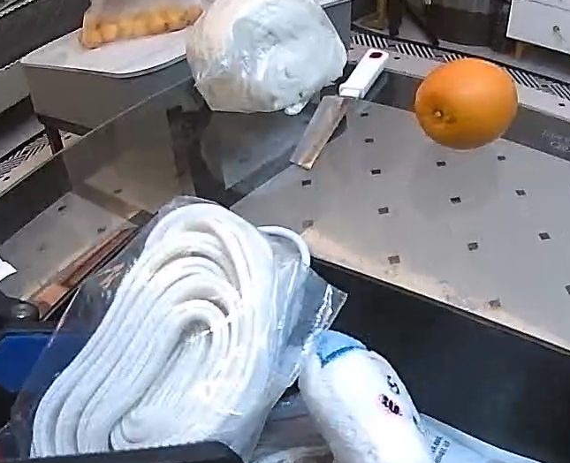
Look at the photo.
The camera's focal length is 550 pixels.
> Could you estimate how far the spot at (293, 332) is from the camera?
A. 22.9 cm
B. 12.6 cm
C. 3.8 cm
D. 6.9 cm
B.
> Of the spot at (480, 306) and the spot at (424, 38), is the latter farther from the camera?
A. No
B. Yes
B.
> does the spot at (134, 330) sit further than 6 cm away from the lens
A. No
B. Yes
B.
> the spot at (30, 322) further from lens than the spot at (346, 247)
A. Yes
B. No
B.
